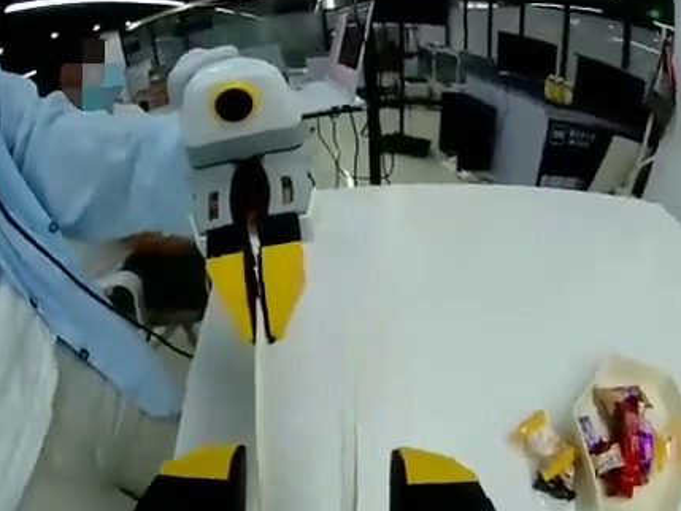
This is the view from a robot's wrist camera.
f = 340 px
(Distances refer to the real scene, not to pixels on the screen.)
Query: Distance from pixel (416, 192) to pixel (546, 94)?
Result: 1.92 m
Query: i need the depth for pixel (445, 253)
Result: 0.48 m
Query: Tell me how far into the scene pixel (410, 222) sits, measured from the camera.
Result: 0.54 m
Query: What is the depth value of pixel (457, 411)?
Result: 0.29 m
